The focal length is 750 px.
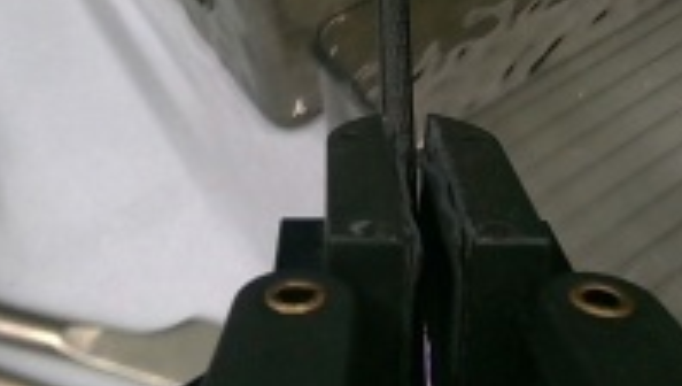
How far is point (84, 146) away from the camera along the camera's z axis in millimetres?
259

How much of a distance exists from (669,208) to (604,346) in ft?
0.612

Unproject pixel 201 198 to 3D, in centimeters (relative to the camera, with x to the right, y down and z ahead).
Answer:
(-4.5, 0.1, 24.5)

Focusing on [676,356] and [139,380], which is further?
[139,380]

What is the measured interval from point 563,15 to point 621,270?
0.270ft

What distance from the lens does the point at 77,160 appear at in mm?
256

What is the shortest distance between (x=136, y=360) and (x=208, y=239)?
42mm

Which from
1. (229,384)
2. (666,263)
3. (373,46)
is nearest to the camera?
(229,384)

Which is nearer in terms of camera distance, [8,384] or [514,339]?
[514,339]

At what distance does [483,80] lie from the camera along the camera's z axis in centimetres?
24.4

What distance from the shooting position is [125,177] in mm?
251

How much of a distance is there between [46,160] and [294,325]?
216 mm

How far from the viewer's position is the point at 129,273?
232 millimetres

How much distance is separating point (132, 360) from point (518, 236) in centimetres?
16.6

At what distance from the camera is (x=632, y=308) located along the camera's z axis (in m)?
0.067

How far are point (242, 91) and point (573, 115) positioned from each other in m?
0.115

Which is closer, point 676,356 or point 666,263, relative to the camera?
point 676,356

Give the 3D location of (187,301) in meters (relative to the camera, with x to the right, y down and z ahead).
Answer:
(-0.046, 0.032, 0.227)

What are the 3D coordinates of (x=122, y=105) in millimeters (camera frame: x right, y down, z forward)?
(-79, -32, 267)

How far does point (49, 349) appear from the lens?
21.7cm

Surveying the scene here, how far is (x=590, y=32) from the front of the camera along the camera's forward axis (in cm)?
26.1

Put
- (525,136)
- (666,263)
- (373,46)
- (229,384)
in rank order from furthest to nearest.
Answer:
(525,136)
(666,263)
(373,46)
(229,384)

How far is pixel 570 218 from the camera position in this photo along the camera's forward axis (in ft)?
0.759
